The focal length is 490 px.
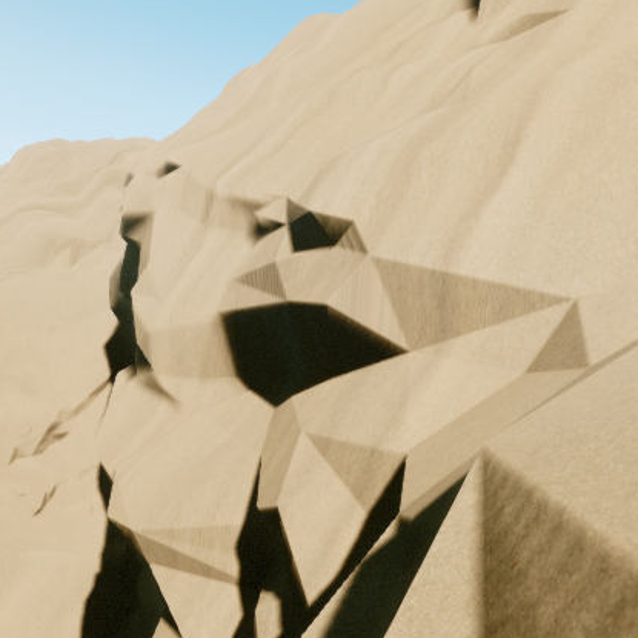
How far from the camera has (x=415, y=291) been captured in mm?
3258

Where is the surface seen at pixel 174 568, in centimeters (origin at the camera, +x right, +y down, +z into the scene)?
(-121, 212, 466)

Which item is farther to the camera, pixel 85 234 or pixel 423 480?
pixel 85 234

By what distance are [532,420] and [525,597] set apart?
0.59 m

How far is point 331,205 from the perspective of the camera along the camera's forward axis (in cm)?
392

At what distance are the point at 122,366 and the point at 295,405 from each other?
1312 centimetres

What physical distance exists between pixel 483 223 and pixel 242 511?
2.92 m

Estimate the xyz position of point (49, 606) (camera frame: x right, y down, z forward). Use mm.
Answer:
(-6574, 7068, 13903)

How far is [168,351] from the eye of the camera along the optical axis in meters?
6.13

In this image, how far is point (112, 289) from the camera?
529 inches

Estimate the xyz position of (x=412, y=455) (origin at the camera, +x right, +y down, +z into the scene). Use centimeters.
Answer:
(51, 72, 266)

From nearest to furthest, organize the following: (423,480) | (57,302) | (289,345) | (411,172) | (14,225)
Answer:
(423,480) → (411,172) → (289,345) → (57,302) → (14,225)

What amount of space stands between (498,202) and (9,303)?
15.5 meters

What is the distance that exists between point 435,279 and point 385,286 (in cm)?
40

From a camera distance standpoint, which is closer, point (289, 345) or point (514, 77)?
point (514, 77)

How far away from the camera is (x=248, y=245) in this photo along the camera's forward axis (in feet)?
18.9

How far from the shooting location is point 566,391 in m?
1.40

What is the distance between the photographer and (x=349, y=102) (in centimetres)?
589

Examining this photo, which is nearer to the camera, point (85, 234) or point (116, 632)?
point (116, 632)

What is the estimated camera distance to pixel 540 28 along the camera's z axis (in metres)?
4.20

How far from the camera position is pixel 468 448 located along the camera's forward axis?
2.25 meters

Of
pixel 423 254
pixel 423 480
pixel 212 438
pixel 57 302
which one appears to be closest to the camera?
pixel 423 480

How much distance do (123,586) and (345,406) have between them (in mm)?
13689
